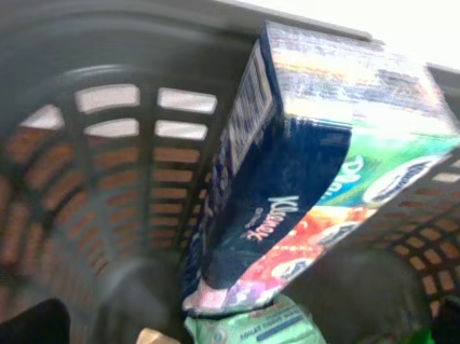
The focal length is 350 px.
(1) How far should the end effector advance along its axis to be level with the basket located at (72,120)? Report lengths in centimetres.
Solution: approx. 9cm
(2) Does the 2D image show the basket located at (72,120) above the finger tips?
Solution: yes
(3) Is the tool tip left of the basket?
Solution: no
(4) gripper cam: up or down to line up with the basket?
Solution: up
